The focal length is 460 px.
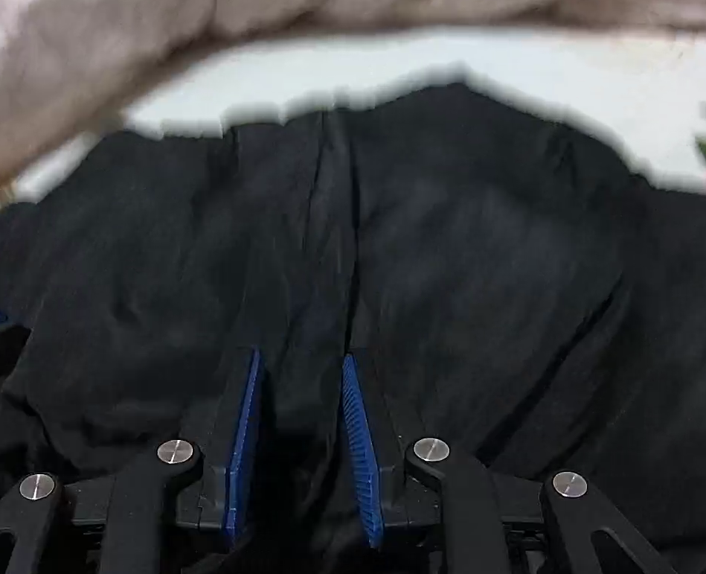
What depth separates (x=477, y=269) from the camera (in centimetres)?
13.5

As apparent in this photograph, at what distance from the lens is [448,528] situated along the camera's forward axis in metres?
0.061

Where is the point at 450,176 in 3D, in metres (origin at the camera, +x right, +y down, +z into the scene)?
(0.035, -0.038, 0.156)

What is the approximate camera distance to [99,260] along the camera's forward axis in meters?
0.167

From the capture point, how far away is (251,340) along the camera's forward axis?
5.51 inches

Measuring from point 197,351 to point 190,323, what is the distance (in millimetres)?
11

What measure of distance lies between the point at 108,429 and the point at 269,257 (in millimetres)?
79

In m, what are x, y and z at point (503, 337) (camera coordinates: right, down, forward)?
(0.042, 0.014, 0.123)

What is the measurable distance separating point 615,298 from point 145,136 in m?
0.226

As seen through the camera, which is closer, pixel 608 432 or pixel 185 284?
pixel 608 432

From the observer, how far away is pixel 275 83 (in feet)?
1.286

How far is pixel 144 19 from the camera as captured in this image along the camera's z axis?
1.228ft

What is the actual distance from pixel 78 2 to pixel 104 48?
5.8 centimetres

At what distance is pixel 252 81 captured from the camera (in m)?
0.403

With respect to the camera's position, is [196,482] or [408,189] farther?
[408,189]

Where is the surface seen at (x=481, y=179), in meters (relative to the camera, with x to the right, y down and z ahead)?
(0.046, -0.036, 0.153)

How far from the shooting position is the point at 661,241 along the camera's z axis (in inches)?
5.16

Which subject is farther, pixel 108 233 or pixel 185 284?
pixel 108 233

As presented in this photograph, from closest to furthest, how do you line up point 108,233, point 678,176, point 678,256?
point 678,256 < point 108,233 < point 678,176

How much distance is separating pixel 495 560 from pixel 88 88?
0.502 meters

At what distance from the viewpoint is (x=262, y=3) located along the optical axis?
416 mm

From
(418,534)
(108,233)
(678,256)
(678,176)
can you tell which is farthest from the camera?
(678,176)

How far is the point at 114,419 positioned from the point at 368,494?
0.093 m
